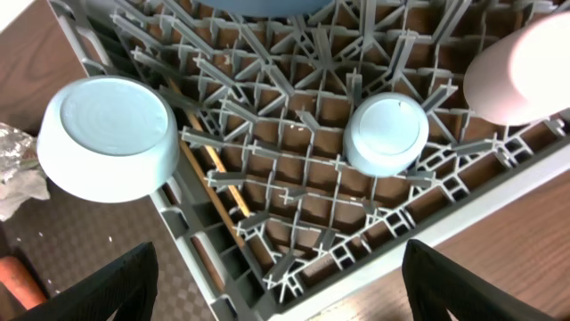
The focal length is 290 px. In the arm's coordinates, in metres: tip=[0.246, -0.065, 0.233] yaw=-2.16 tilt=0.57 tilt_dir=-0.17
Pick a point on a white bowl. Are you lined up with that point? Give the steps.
White bowl: pixel (108, 138)
Going straight down, the gripper lands at: (334, 209)
Error right in the picture ~ -0.170 m
Error up in the picture ~ 0.062 m
Picture right, in the arm's axes = (cos(yaw), sin(yaw)) = (cos(-2.16), sin(-2.16)) = (-0.556, -0.831)
Picture up, in the arm's axes = (-sin(yaw), cos(yaw)) = (0.831, -0.556)
Move = error right * picture right + error up * picture up = -0.170 * (-0.556, -0.831) + 0.062 * (0.831, -0.556) = (0.146, 0.107) m
New position = tip + move = (0.246, -0.065) + (0.146, 0.107) = (0.392, 0.042) m
Distance to move = sqrt(0.146**2 + 0.107**2) = 0.181 m
Lined up (within 0.02 m)? 0.181 >= 0.02, so no
